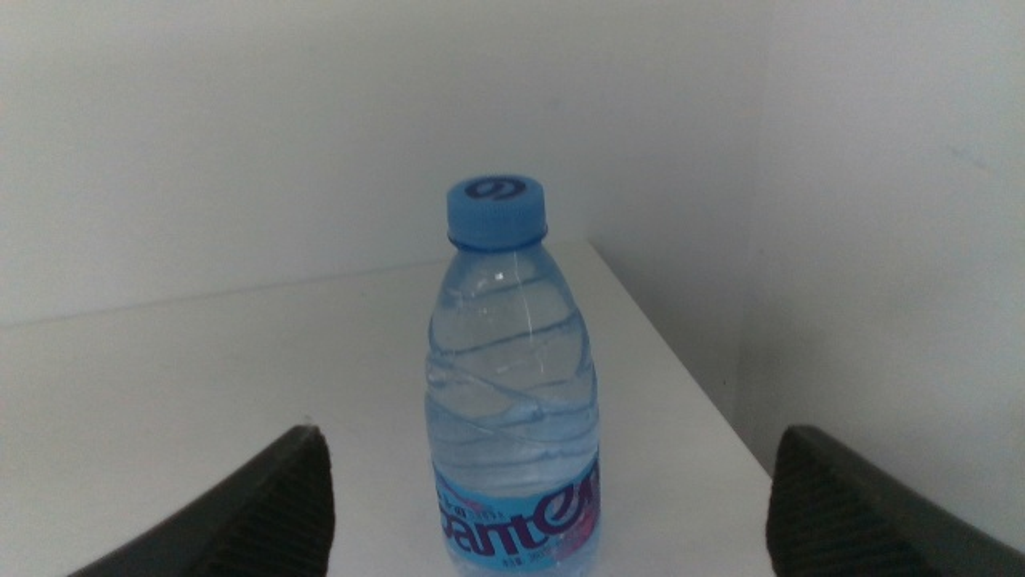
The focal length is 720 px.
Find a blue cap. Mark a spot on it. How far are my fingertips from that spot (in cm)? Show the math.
Where the fingertips would meet: at (552, 481), depth: about 11.9 cm
Blue cap: at (497, 202), depth: about 21.7 cm
Forward = object depth - fingertip depth = 21.7 - 11.9 = 9.8 cm
Right of the fingertips: about -1.1 cm
Down from the fingertips: about -5.7 cm
Distance = sqrt(forward^2 + right^2 + down^2) = sqrt(9.8^2 + (-1.1)^2 + (-5.7)^2) = 11.4 cm
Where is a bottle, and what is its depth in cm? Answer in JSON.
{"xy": [510, 399], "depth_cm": 24.1}
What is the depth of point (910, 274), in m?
0.421
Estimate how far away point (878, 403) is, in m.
0.471
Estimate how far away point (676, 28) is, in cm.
51.6
